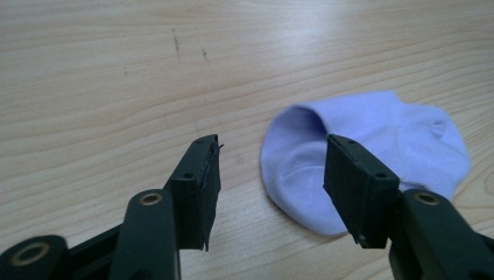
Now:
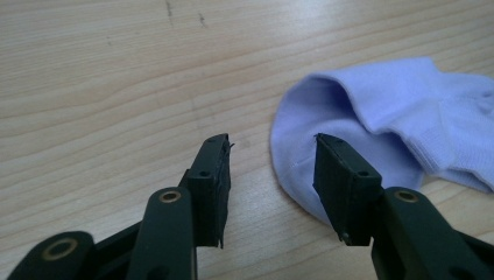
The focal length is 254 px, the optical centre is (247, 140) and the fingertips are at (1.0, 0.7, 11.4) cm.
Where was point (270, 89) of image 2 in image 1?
[262, 114]
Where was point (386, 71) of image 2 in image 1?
[356, 102]
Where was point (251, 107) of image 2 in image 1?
[245, 130]
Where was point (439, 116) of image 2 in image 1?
[396, 139]
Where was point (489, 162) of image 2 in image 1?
[437, 178]
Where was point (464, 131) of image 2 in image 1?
[417, 152]
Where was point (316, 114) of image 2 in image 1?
[298, 137]
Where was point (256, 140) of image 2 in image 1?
[249, 157]
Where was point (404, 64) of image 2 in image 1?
[372, 96]
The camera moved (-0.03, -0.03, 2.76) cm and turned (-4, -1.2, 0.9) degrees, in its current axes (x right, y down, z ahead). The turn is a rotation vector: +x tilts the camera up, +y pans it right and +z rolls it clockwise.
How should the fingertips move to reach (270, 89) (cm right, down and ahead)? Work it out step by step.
Same point in image 1: (262, 114)
Lens distortion: small
Corrected for the turn = (262, 114) rotated by (4, 1.2, -0.9) degrees = (267, 96)
Parallax in y = 96 - 89 = 7 px, too small to triangulate
Estimated depth: about 15.3 cm
Right of the camera = (x - centre x) * depth / focal length = (270 - 247) * 15.3 / 254 = 1.4 cm
Down from the camera = (y - centre y) * depth / focal length = (89 - 140) * 15.3 / 254 = -3.1 cm
Offset = (right, down, depth) - fingertips = (1.4, -3.1, 15.3) - (1.0, 0.7, 11.4) = (0.4, -3.8, 3.9) cm
Between the fingers? no
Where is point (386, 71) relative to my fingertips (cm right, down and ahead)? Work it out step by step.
Same point in image 1: (356, 102)
Lens distortion: small
Corrected for the turn = (356, 102) rotated by (4, 1.2, -0.9) degrees = (363, 81)
Parallax in x = 363 - 386 = -23 px
Pixels from centre = 363 - 247 = 116 px
Depth = (focal length * move right - pixels from centre * move ahead) / parallax = (254 * (-0.03) - 116 * 2.76) / (-23) = (-7.62 - 320.16) / (-23) = -327.78 / (-23) = 14.3 cm
Right of the camera = (x - centre x) * depth / focal length = (386 - 247) * 14.3 / 254 = 7.8 cm
Down from the camera = (y - centre y) * depth / focal length = (71 - 140) * 14.3 / 254 = -3.9 cm
Offset = (right, down, depth) - fingertips = (7.8, -3.9, 14.3) - (1.0, 0.7, 11.4) = (6.8, -4.6, 2.9) cm
Between the fingers? no
